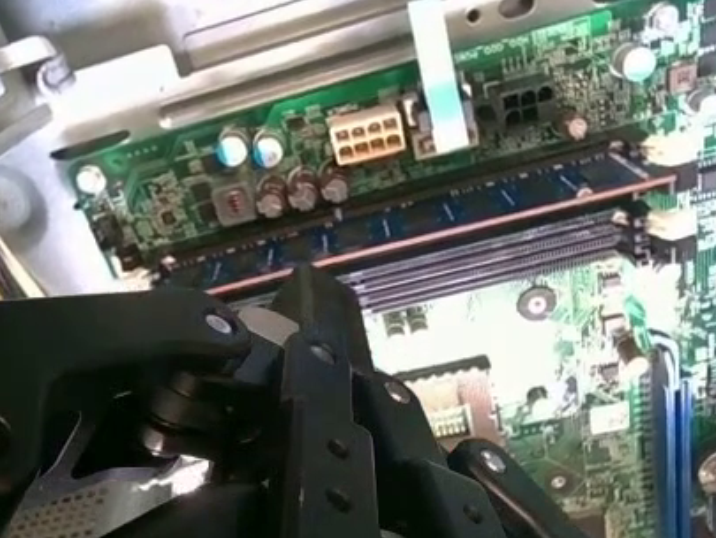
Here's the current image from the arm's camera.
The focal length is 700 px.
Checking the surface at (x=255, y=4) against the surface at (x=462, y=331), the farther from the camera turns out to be the surface at (x=462, y=331).
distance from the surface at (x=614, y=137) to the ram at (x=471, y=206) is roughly 5 cm
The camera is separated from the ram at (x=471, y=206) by 18 cm.
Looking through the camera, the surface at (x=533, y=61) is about 19 cm away.
